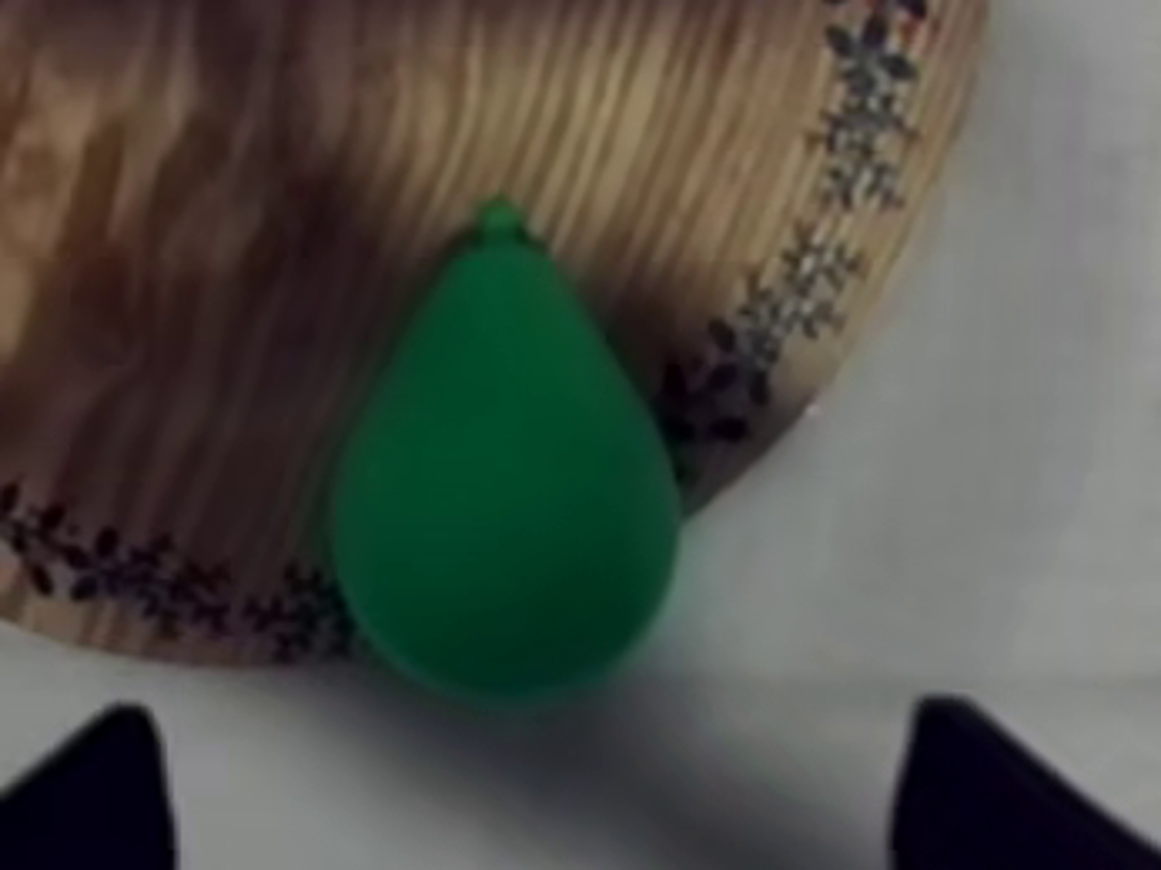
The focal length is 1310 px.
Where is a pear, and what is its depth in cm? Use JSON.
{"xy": [503, 486], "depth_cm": 20.3}
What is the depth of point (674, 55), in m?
0.245
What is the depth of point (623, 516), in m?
0.207
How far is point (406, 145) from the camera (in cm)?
25.0
